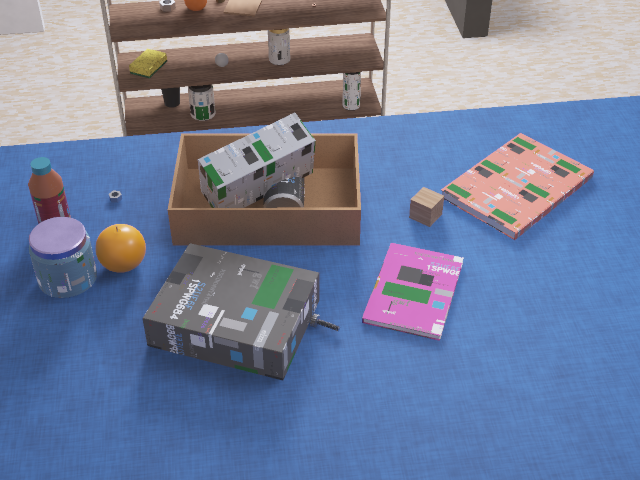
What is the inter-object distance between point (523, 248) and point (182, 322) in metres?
0.562

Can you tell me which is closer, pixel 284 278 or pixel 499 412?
pixel 499 412

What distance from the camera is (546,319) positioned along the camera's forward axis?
1417 millimetres

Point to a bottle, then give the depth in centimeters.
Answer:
(47,191), 150.1 centimeters

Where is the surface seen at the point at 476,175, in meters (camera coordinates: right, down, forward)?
(0.268, -0.111, 1.643)

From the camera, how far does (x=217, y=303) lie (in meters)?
1.359

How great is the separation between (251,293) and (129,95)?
7.623ft

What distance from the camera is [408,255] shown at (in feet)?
4.932

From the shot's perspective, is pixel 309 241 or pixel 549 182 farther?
pixel 549 182

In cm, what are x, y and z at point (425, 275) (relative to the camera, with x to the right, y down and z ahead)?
(16.2, 5.4, 147.0)

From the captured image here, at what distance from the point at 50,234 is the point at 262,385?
0.391m

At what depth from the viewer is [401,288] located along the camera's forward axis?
1.450 meters

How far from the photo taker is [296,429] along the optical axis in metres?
1.271

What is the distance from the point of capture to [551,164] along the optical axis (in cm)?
166.6

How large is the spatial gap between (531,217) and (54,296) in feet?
2.504

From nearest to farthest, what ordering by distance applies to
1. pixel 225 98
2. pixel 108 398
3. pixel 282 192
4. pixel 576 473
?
1. pixel 576 473
2. pixel 108 398
3. pixel 282 192
4. pixel 225 98

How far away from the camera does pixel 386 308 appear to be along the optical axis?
1.419 m

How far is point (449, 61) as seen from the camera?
12.149 ft
